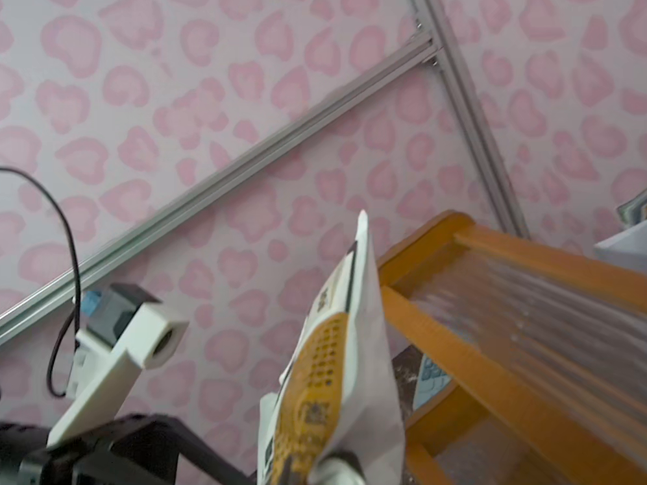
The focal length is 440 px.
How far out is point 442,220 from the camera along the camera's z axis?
35.1 centimetres

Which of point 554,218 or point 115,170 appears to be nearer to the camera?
point 115,170

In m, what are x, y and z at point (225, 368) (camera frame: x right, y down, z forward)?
(-0.160, 0.191, 0.714)

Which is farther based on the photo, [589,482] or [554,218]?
[554,218]

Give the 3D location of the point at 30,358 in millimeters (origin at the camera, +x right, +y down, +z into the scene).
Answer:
(-412, 151, 611)

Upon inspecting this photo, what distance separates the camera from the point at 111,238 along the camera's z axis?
2.031ft

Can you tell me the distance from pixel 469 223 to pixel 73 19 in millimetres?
547

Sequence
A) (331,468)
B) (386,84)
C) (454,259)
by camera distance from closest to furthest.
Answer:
(331,468) < (454,259) < (386,84)

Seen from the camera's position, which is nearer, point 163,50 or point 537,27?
point 537,27

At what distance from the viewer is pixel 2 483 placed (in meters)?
0.223

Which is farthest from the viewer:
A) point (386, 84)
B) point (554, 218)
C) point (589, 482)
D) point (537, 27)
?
point (554, 218)

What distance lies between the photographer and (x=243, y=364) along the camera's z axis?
72.1 centimetres

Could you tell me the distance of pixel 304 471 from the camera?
0.073 m

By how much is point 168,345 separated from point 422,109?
1.942 ft

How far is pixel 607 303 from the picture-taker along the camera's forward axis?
0.741ft

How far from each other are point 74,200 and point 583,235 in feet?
2.438

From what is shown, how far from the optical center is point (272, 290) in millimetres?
711

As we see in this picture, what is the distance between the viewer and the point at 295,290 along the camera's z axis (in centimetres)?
72.2

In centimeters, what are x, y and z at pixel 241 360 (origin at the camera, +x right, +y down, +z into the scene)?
(-13.5, 17.9, 71.9)

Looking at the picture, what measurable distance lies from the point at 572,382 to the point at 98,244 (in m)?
0.602

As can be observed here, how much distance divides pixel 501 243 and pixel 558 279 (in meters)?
0.058

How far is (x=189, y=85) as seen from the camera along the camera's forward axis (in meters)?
0.610

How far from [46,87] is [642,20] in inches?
27.16
